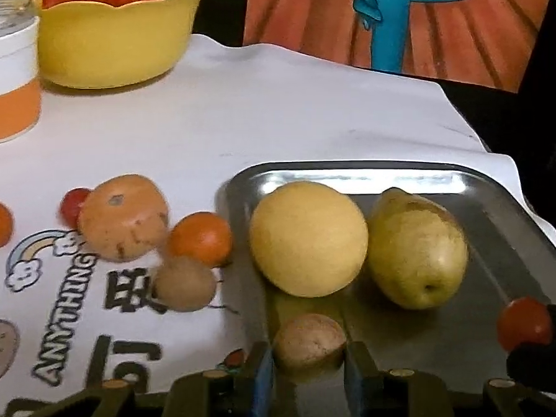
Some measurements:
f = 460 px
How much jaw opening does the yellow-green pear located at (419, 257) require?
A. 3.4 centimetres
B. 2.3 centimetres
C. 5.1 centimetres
C
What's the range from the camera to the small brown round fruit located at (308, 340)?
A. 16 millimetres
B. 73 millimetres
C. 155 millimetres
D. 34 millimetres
C
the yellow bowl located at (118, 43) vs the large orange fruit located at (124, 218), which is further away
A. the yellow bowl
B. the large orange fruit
A
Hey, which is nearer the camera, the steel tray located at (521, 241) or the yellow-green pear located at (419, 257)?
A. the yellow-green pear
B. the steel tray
A
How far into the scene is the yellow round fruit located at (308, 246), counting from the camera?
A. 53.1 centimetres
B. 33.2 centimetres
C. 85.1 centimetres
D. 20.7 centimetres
D
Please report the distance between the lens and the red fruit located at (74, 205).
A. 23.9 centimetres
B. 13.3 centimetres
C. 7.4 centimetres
A
